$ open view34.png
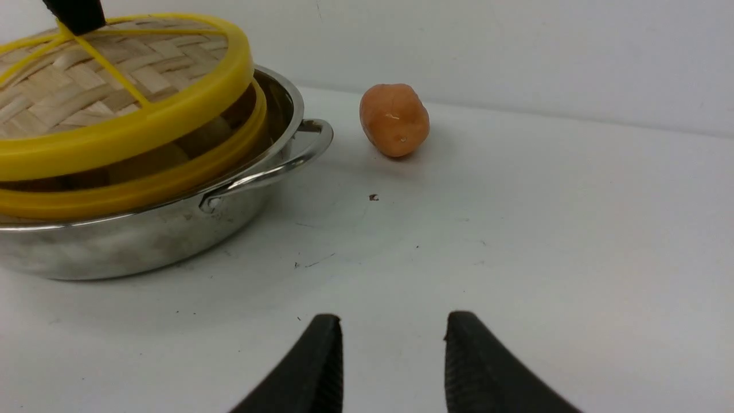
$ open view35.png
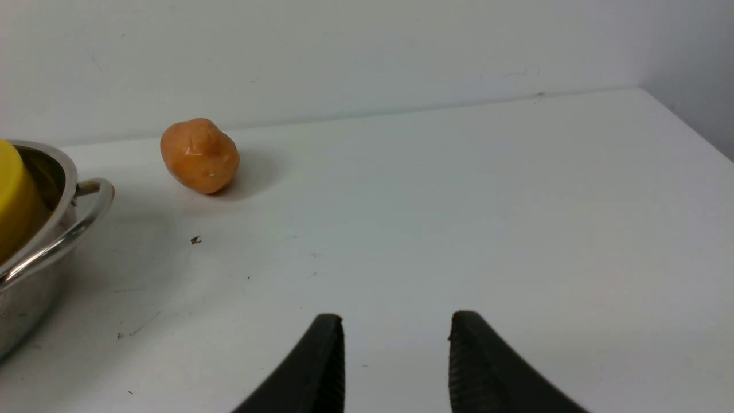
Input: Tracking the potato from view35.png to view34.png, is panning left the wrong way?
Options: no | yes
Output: yes
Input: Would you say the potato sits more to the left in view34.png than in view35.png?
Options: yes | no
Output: no
